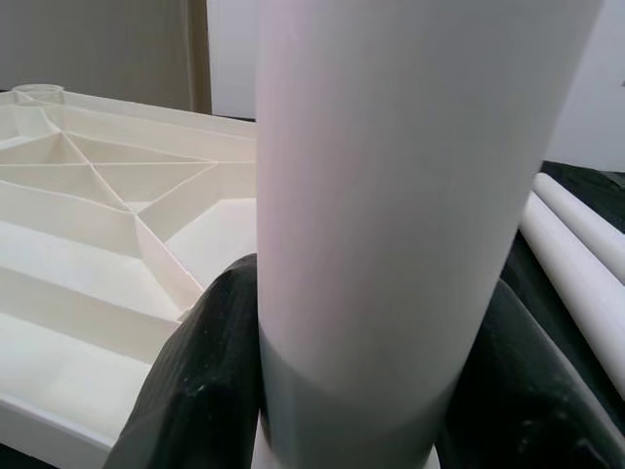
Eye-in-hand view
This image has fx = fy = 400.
[request] Tell me how far into the scene the surface at [622, 336] sits, measured from the camera. Use millimeters. Just the number.
[reply] 207
[request] More than 100mm between the camera and the surface at [256, 347]?
[reply] No.
[request] What distance separates the surface at [277, 281] from the camera, in millimeters? Just the number.
[reply] 55
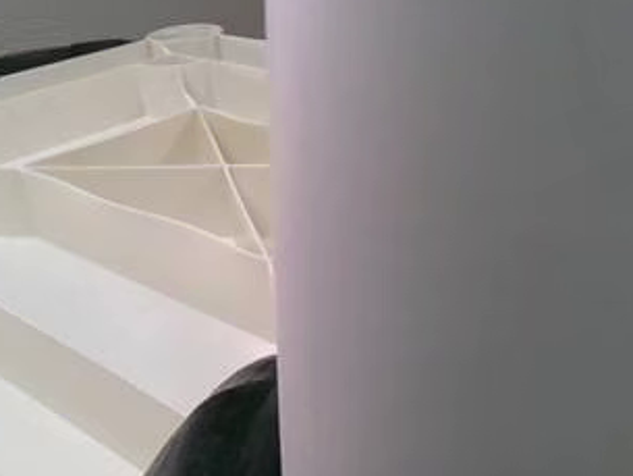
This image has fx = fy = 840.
[request] Tell me how far into the scene the surface at [324, 364] sits, measured from the camera. Use millimeters. Just the number.
[reply] 56
[request] More than 30mm between the camera and the surface at [422, 227]?
[reply] Yes.
[request] What distance separates the surface at [324, 246] from the camera, in millimeters? Just the number.
[reply] 55
